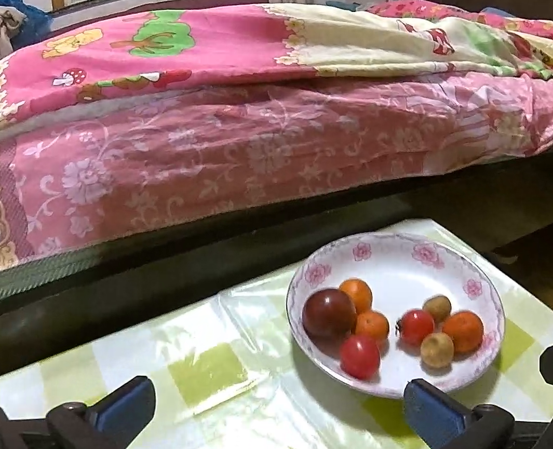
Estimate, in the real 3D scene, the distance from the dark plum at (x=328, y=313) to the tablecloth at (x=213, y=378). Measure in cm. Tell me briefly.

The distance is about 10.6 centimetres.

Tell me the distance between point (x=35, y=12) and the white floral plate at (x=421, y=263). Measure in cm. Tell me briefly.

That's roughly 270.6 centimetres.

How far is the white floral plate at (x=421, y=263) from where the picture was taken? Measure in cm. Tell me briefly.

Its depth is about 35.9 centimetres.

Which is at a greater distance from the camera, point (x=506, y=103) or the dark plum at (x=328, y=313)? Tell me briefly.

It would be point (x=506, y=103).

